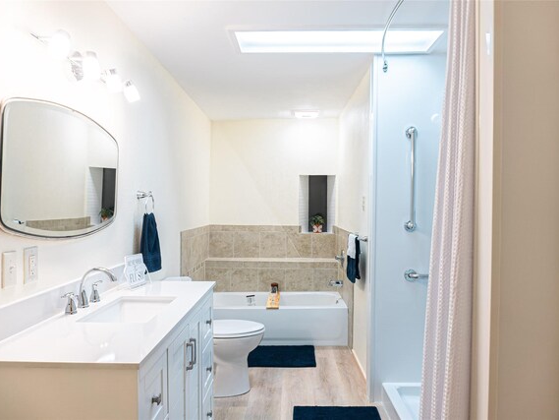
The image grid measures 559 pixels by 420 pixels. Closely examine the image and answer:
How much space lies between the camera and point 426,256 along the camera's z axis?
2.77m

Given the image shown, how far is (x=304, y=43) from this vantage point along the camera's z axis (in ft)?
8.81

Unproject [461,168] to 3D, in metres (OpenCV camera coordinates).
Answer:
(0.51, -0.12, 1.13)

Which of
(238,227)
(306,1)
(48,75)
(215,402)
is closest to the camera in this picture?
(48,75)

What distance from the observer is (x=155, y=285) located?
7.57 feet

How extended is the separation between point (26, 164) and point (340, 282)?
333cm

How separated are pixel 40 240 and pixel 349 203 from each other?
2.84 m

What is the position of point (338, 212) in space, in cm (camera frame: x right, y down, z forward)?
(68, 3, 467)

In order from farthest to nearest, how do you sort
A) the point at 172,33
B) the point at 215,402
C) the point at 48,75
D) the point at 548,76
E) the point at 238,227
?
the point at 238,227 > the point at 215,402 > the point at 172,33 > the point at 48,75 > the point at 548,76

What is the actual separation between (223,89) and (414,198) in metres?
1.88

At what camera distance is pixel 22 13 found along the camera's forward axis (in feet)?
4.78

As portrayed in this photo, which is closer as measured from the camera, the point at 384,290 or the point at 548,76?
the point at 548,76

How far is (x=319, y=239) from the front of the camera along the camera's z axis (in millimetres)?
4804

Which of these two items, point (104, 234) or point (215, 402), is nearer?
point (104, 234)

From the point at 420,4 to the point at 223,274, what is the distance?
136 inches

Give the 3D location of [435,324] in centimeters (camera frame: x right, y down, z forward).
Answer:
(50, 37, 129)

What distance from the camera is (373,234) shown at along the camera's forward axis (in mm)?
2764

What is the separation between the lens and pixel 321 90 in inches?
142

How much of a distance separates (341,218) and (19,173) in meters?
3.37

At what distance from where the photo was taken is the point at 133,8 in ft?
6.97

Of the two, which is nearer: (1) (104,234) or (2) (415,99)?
(1) (104,234)

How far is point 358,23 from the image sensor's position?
2.27 metres

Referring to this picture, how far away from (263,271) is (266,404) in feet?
6.44
